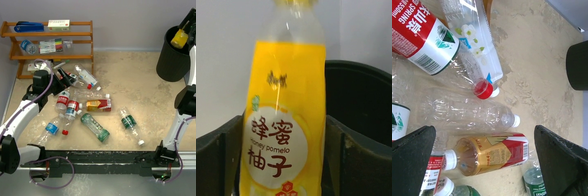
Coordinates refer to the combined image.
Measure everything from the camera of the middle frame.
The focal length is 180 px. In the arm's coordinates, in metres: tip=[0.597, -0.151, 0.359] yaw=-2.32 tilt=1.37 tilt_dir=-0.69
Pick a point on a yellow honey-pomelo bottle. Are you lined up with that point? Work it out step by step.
Yellow honey-pomelo bottle: pixel (284, 81)
Where the gripper would land, going straight down: (283, 118)
Offset right in the picture ≈ 0.010 m
Offset up in the picture ≈ 0.015 m
Picture right, in the arm's axes = (cos(yaw), sin(yaw)) = (cos(-2.32), sin(-2.32)) = (-0.681, -0.732)
Picture up, in the arm's axes = (-sin(yaw), cos(yaw)) = (0.732, -0.681)
Move = offset right × picture right + offset up × picture up = 0.010 × (-0.681, -0.732) + 0.015 × (0.732, -0.681) = (0.004, -0.018) m
New position = tip + move = (0.597, -0.151) + (0.004, -0.018) = (0.601, -0.169) m
Distance to move = √(0.004² + (-0.018)²) = 0.018 m
Lined up (within 0.02 m)? 0.018 < 0.02, so yes
